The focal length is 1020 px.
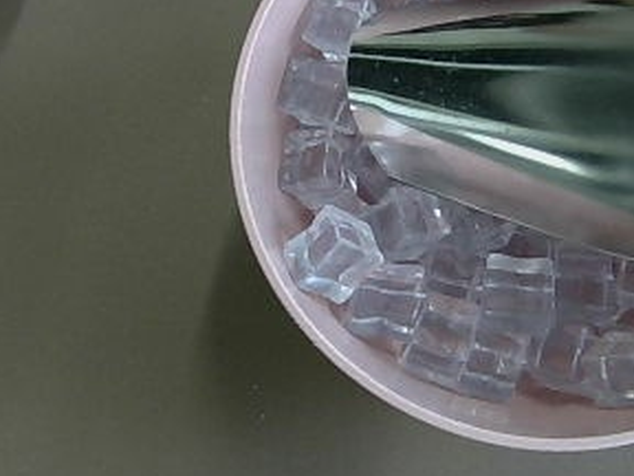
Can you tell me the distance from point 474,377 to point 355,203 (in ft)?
0.235

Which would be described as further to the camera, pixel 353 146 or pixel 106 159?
pixel 106 159

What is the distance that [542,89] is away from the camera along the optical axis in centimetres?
30.6

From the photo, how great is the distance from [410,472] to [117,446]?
0.112 metres

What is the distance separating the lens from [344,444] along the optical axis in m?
0.391

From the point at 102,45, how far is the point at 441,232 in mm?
174

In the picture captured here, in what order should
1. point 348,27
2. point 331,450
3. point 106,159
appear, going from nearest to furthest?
point 348,27 → point 331,450 → point 106,159

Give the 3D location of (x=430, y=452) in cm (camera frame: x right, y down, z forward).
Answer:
(4.3, 8.2, 38.9)

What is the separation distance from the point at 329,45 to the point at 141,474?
0.581 ft

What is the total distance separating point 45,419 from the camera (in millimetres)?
397

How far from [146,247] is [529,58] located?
0.177 m

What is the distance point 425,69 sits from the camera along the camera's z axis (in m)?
0.322

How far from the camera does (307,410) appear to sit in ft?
1.294

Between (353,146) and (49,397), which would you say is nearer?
(353,146)

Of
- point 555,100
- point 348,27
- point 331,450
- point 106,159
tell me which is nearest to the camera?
point 555,100

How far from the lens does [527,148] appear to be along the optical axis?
0.310 meters

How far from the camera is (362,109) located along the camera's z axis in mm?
334

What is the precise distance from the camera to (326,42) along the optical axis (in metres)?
0.342

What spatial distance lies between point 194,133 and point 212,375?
9.9 cm

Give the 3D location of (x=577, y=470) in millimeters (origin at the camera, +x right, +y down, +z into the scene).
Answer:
(100, 89, 385)

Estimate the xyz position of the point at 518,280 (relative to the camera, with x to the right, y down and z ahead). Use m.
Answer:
(0.068, 0.015, 0.343)

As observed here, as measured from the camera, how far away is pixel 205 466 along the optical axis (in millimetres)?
392
